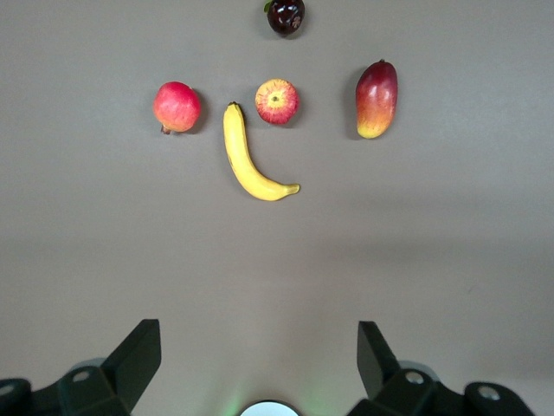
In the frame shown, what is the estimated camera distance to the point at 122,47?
0.587 metres

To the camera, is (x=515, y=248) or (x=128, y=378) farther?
(x=515, y=248)

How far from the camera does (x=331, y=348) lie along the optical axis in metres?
0.680

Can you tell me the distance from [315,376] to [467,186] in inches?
18.86

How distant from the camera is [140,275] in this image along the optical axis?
66.7cm

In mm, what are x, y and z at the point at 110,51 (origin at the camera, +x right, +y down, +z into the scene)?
(-300, -284, 589)

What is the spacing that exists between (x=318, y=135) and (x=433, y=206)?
24.9 cm

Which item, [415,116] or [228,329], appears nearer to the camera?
[415,116]

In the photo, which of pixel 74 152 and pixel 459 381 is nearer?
pixel 74 152

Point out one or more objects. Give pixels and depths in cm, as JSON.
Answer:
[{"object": "banana", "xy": [245, 156], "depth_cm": 58.0}, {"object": "apple", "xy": [277, 100], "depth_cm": 53.2}]

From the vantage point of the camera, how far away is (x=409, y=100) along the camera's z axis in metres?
0.583

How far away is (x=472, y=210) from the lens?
0.614m

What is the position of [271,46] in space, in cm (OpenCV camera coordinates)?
(-1.5, -28.5, 57.7)

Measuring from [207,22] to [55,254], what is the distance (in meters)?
0.530

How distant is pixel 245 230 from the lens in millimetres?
642

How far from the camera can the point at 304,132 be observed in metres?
0.602

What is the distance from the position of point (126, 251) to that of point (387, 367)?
2.105ft

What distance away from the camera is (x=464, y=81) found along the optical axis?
0.573m
